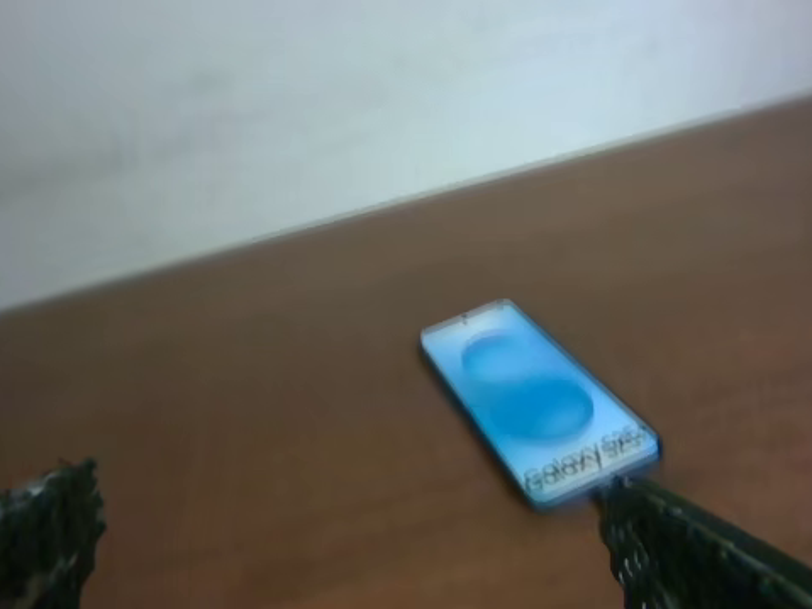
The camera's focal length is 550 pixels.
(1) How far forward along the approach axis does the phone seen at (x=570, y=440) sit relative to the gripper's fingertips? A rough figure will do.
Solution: about 160 mm
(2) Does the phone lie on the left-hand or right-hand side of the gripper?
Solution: right
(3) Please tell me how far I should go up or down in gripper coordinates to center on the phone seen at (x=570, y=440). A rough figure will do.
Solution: 120 mm down
